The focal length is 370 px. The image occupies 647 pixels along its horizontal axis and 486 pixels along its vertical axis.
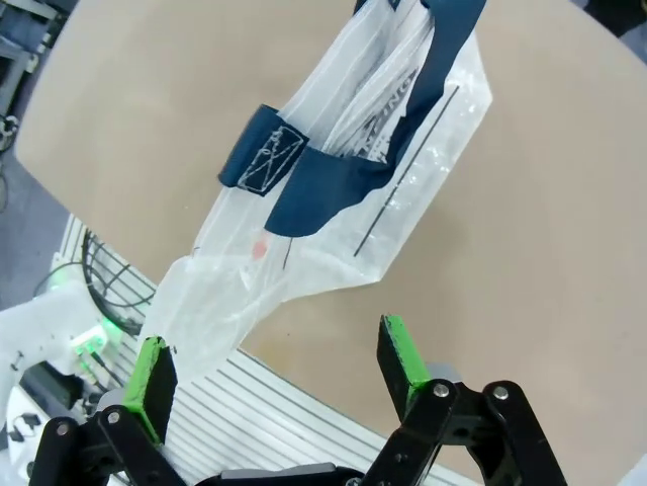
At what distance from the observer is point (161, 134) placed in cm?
46.4

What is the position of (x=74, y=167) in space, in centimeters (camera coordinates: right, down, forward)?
(-42.6, -14.0, 51.8)

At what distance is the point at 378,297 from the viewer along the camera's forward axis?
0.410m

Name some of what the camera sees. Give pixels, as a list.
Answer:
- bag (394, 161)

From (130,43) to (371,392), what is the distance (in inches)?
24.58

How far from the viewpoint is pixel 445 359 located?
397 millimetres

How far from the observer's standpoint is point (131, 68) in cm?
46.9

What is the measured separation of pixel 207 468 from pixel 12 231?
6.760 ft

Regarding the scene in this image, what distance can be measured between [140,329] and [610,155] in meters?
0.820

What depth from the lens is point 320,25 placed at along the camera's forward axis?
39.1cm

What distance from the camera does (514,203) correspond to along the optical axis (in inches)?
14.12

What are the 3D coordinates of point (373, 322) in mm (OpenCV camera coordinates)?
(57, 83, 415)

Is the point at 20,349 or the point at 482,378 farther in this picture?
the point at 20,349

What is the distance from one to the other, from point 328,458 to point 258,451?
14.8 cm

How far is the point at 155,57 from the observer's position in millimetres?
456

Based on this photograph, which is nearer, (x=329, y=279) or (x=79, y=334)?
(x=329, y=279)

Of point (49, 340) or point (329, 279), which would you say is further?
point (49, 340)

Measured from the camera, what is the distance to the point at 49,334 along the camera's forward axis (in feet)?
1.796
